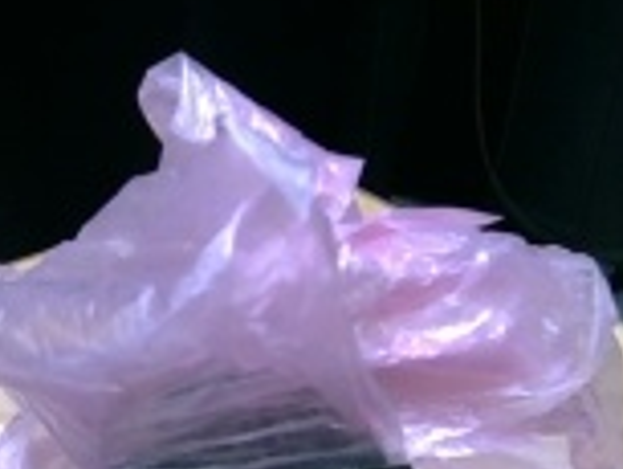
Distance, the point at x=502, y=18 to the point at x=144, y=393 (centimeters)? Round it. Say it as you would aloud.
one hundred sixty centimetres

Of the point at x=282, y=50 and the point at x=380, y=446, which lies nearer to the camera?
the point at x=380, y=446

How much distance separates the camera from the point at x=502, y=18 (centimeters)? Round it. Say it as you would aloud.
one hundred sixty centimetres

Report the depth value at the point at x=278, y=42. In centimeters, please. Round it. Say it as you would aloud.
one hundred sixty-three centimetres

